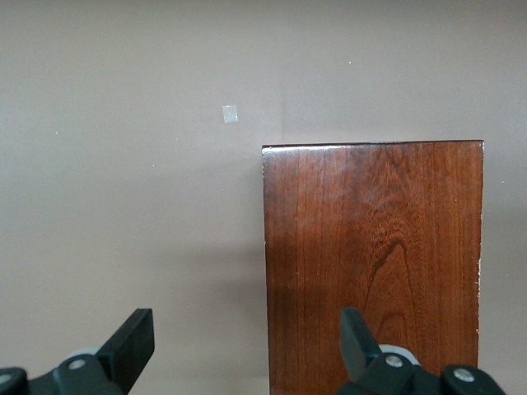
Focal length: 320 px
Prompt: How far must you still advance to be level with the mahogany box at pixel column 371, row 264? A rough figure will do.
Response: Close to 8 inches.

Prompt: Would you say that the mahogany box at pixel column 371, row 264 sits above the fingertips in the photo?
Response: Yes.

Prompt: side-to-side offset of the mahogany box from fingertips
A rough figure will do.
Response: 5 inches right, more or less.

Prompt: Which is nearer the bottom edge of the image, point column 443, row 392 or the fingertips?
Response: Point column 443, row 392 is nearer the bottom of the image than the fingertips.

